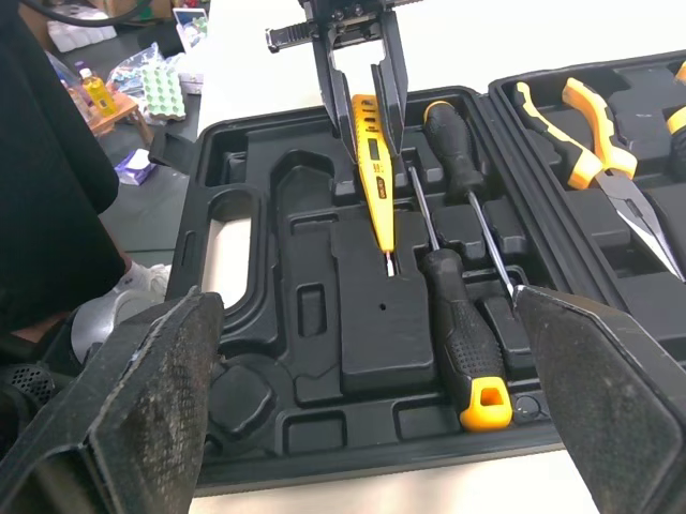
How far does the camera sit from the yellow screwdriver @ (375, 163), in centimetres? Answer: Approximately 23.8 centimetres
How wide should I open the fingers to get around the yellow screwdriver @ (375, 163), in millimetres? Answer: Approximately 17 millimetres
